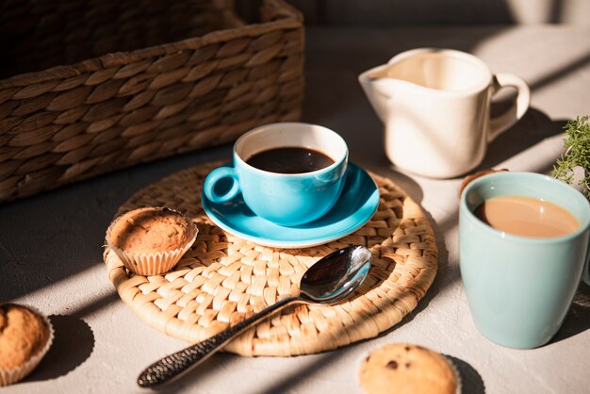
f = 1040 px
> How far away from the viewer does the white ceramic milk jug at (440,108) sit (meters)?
0.896 m.
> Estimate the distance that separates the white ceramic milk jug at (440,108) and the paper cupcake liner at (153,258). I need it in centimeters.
28.2 cm.
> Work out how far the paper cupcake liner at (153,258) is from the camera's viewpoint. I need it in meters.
0.804 m.
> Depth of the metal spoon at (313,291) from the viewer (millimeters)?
790 mm.
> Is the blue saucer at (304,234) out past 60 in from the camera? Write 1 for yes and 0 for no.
0
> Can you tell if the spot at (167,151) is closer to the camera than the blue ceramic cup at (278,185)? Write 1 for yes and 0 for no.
0
